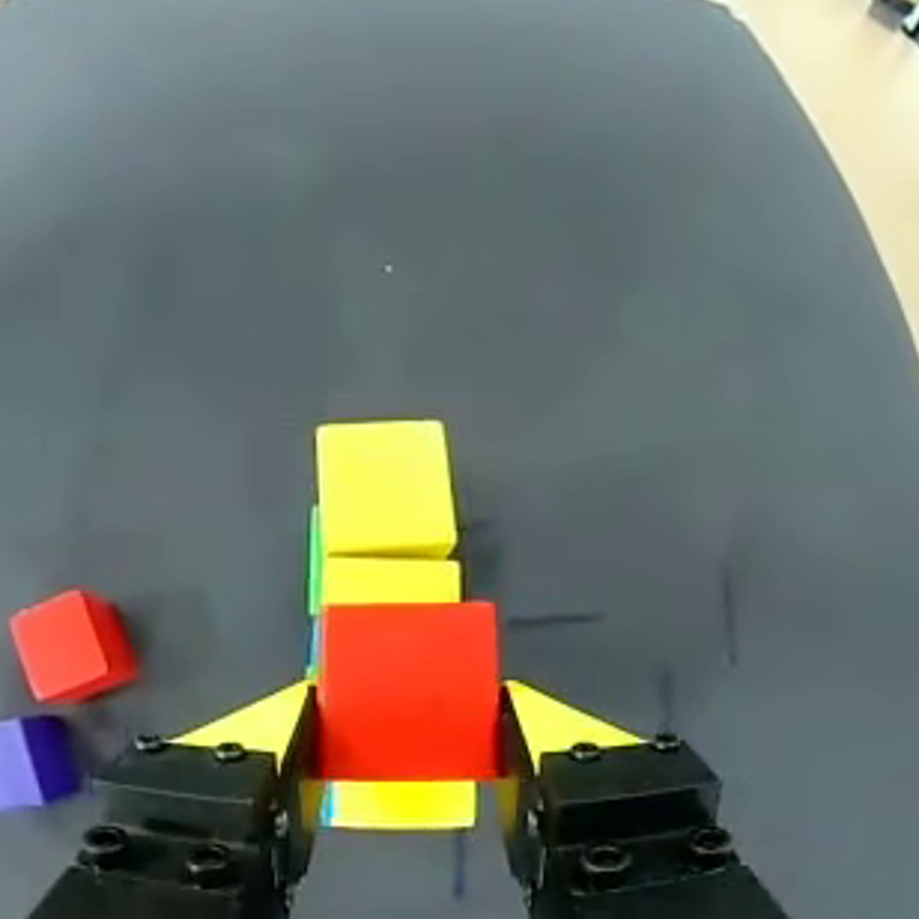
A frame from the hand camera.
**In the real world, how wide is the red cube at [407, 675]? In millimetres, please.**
Around 30 millimeters across.

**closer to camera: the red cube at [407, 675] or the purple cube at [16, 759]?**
The red cube, by the look of it.

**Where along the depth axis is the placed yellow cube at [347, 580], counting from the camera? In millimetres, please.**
The placed yellow cube at [347, 580] sits about 134 millimeters away.

